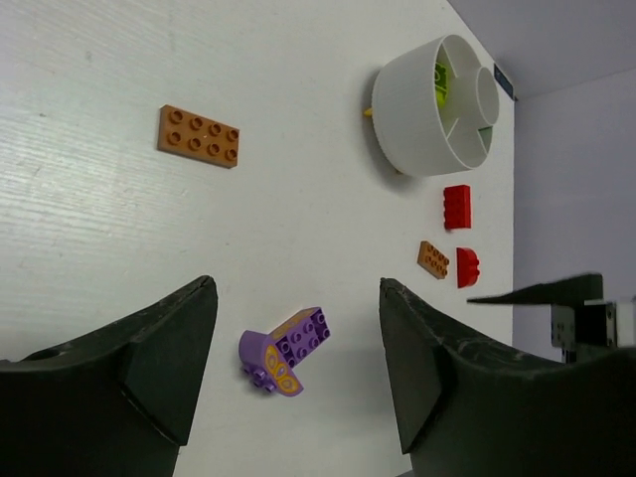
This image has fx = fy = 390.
[INFO] the dish width: 5.7 inches
[INFO] closer to camera (the dish vs the tabletop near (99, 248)): the tabletop
